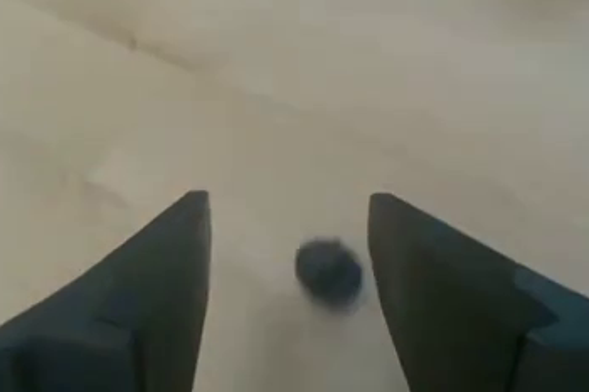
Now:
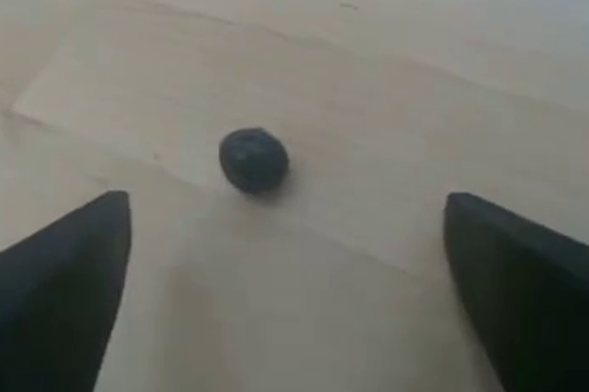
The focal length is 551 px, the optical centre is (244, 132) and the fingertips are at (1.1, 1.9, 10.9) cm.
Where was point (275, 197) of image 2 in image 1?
[343, 305]
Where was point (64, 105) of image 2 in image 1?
[141, 181]
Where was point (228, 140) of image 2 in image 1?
[306, 249]
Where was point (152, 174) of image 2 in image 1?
[223, 263]
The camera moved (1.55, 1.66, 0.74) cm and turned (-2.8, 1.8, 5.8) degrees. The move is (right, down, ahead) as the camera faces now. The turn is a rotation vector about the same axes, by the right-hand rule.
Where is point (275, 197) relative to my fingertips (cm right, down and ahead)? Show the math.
Same point in image 1: (343, 305)
Lens distortion: small
Corrected for the turn = (343, 305) rotated by (2.8, -1.8, -5.8) degrees = (339, 265)
Shift in y = 265 - 197 = 68 px
Pixels from centre = 265 - 132 = 133 px
Depth = (focal length * move down - pixels from centre * move ahead) / shift = (551 * 1.66 - 133 * 0.74) / 68 = (914.66 - 98.42) / 68 = 816.24 / 68 = 12.0 cm
Right of the camera = (x - centre x) * depth / focal length = (275 - 244) * 12.0 / 551 = 0.7 cm
Down from the camera = (y - centre y) * depth / focal length = (197 - 132) * 12.0 / 551 = 1.4 cm
From the fingertips = (right, down, depth) - fingertips = (0.7, 1.4, 12.0) - (1.1, 1.9, 10.9) = (-0.4, -0.5, 1.1) cm
Would the fingertips close on that exact spot? maybe
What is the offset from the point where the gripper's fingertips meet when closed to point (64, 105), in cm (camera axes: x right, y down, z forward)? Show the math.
Same point in image 1: (141, 181)
Lens distortion: small
Corrected for the turn = (141, 181) rotated by (2.8, -1.8, -5.8) degrees = (128, 165)
Shift in x = 128 - 64 = 64 px
Pixels from centre = 128 - 244 = -116 px
Depth = (focal length * move right - pixels from centre * move ahead) / shift = (551 * 1.55 - (-116) * 0.74) / 64 = (854.05 - (-85.84)) / 64 = 939.89 / 64 = 14.7 cm
Right of the camera = (x - centre x) * depth / focal length = (64 - 244) * 14.7 / 551 = -4.8 cm
Down from the camera = (y - centre y) * depth / focal length = (105 - 132) * 14.7 / 551 = -0.7 cm
From the fingertips = (right, down, depth) - fingertips = (-4.8, -0.7, 14.7) - (1.1, 1.9, 10.9) = (-5.9, -2.6, 3.8) cm
Would the fingertips close on that exact spot? no
